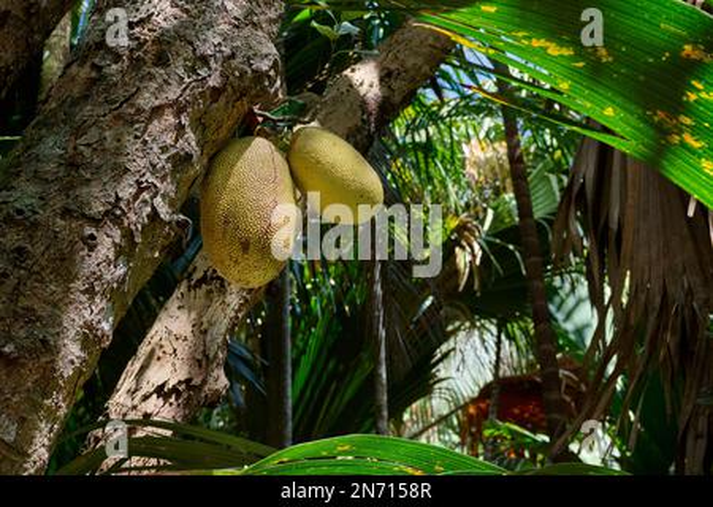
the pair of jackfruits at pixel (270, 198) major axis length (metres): 0.50
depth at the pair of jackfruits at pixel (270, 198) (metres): 4.06
